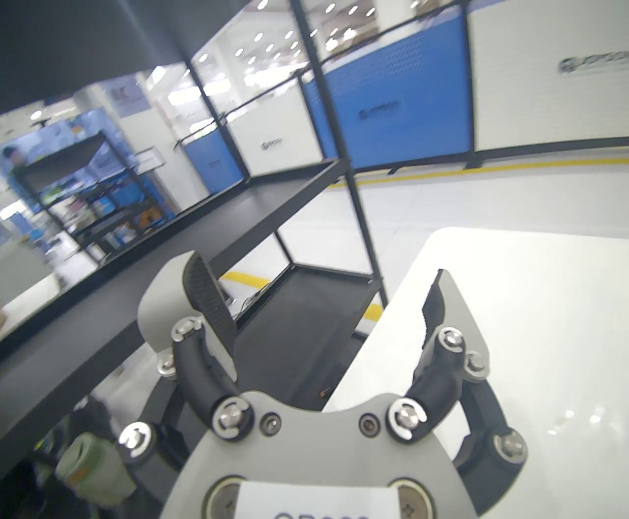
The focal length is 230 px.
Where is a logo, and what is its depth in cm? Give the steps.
Location: (387, 107)
Endpoints: (358, 116), (400, 103)
Span in pixels = sqrt((400 - 358)**2 + (116 - 103)**2) = 44 px
Real span ~ 38.5 cm
Distance = focal length * real span / span in pixels = 230 * 38.5 / 44 = 201.2 cm
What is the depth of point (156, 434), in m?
0.065
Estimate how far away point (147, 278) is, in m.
0.337
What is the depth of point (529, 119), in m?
1.577
